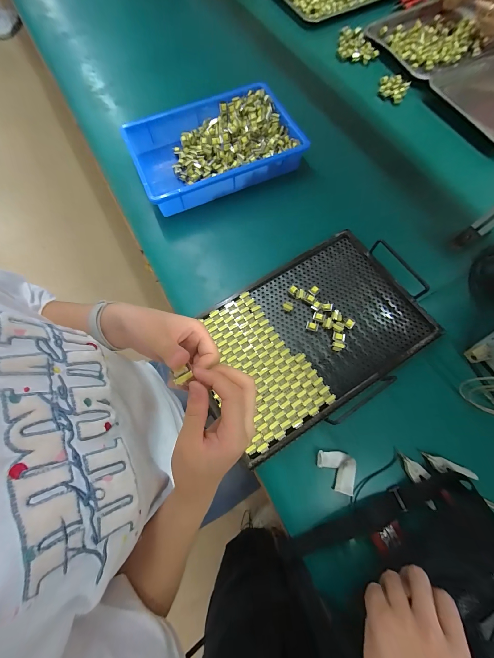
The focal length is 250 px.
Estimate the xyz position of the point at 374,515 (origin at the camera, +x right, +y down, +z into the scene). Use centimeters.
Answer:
(19.5, 28.5, 37.5)

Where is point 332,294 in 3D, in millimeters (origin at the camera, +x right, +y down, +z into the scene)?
(171, -69, 490)

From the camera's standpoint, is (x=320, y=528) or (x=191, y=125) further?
(x=191, y=125)

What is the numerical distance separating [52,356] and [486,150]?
0.924 m

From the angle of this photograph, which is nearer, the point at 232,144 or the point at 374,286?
the point at 374,286

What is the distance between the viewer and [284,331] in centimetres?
46.9

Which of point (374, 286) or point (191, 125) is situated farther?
point (191, 125)

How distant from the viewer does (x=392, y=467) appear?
1.317 ft

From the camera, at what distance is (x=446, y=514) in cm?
35.6

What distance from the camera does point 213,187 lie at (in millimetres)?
520

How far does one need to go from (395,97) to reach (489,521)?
0.913m

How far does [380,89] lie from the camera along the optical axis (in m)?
0.640

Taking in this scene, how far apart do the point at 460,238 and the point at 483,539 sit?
516mm

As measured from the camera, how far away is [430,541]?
0.343 m

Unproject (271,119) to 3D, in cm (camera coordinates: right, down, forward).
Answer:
(5.5, -48.1, 56.1)

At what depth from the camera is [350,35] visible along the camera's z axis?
2.206ft

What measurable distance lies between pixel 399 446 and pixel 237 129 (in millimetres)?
729

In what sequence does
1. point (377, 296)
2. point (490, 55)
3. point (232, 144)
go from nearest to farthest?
point (377, 296) → point (232, 144) → point (490, 55)

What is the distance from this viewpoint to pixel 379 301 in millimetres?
479

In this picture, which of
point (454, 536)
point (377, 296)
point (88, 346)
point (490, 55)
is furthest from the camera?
point (490, 55)

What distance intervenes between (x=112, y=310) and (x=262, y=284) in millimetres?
284

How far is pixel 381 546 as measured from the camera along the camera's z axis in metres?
0.359

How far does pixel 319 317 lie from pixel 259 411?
0.204m
